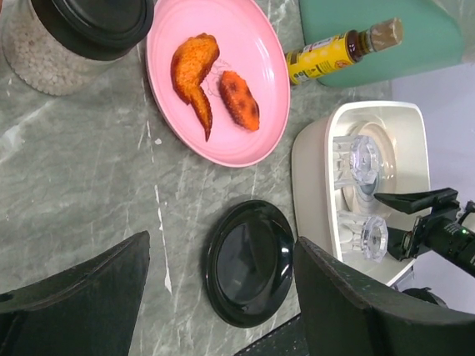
[request] If horizontal pixel positions are counted from the image's right edge, is the black-lidded jar's value larger or smaller than the gripper's?
[reply] larger
[request] In normalised coordinates running from -1 at the left edge to +1 at the right edge, is the small bottle located at (332, 54)'s horizontal coordinate negative or positive?
[reply] positive
[request] Slicing the image top to bottom at a point between the black-lidded jar and the small bottle located at (332, 54), would the black-lidded jar be in the right or left half?
[reply] left
[request] With a depth crop keeping only points farther than some threshold, which of the small bottle located at (332, 54) or the black-lidded jar could be kept while the other is removed?
[reply] the small bottle
